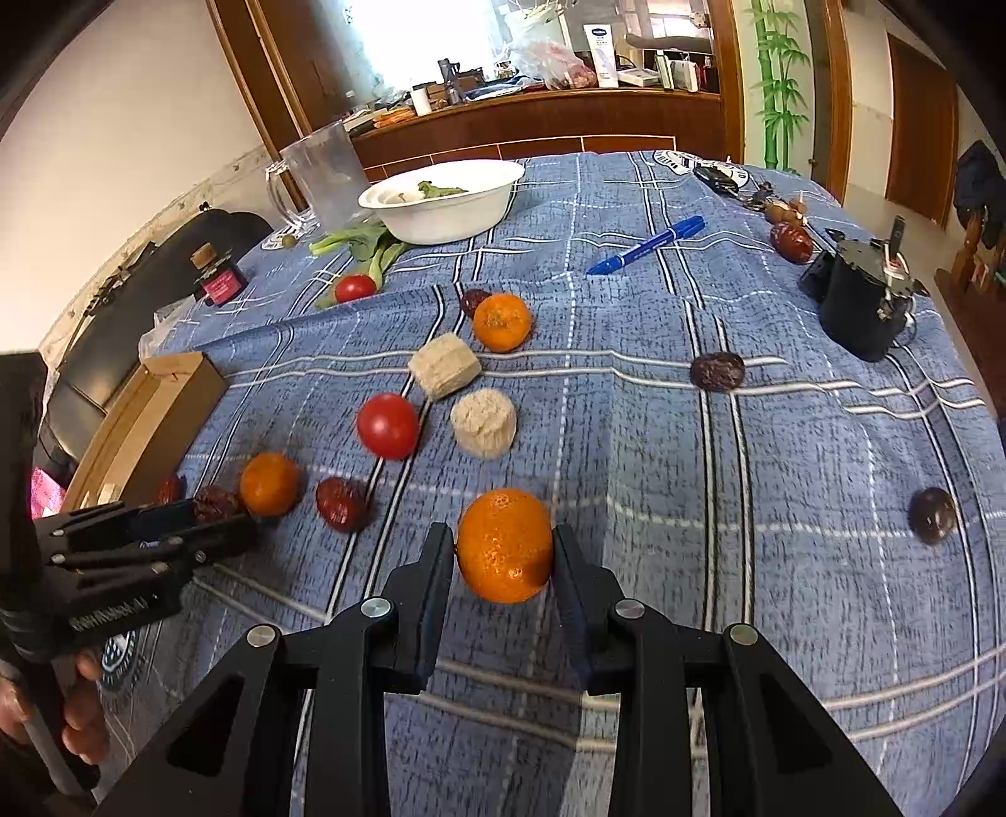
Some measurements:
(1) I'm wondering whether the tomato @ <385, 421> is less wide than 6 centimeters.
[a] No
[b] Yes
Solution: b
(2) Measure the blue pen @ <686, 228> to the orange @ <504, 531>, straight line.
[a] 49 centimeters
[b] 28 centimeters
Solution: b
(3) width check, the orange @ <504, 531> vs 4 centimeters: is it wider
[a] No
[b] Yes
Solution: a
